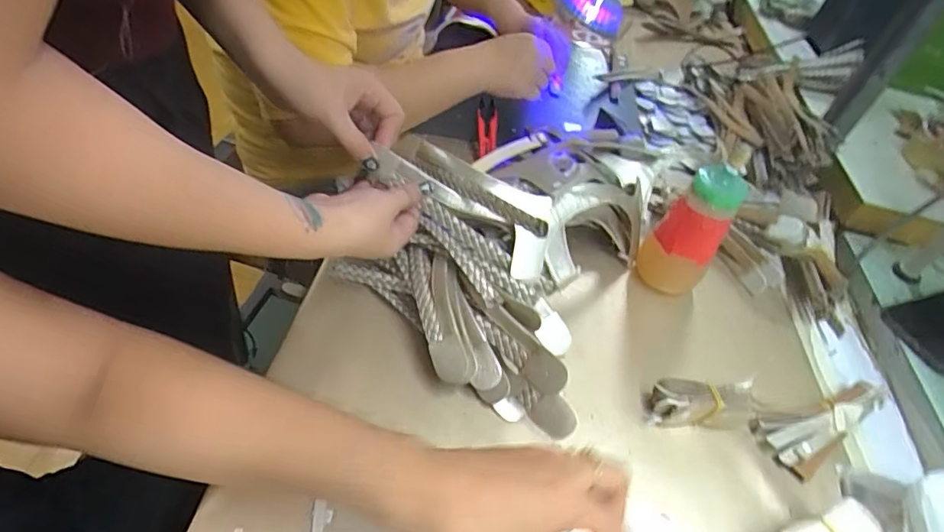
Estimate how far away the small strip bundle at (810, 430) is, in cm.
44.6
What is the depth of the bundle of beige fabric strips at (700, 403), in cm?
43.1
